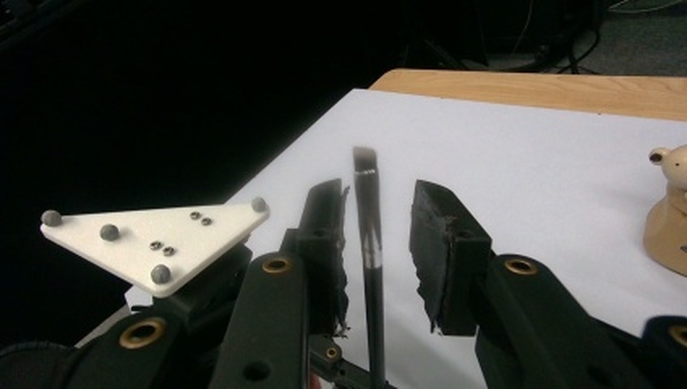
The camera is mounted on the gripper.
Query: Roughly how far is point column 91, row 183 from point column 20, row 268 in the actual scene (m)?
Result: ~0.251 m
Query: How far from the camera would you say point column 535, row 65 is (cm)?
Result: ~149.4 cm
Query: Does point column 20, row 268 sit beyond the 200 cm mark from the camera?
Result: no
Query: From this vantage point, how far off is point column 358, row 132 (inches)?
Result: ~21.4 in
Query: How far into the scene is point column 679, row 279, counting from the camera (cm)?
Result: ~23.6 cm
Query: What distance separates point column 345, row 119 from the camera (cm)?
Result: ~58.7 cm
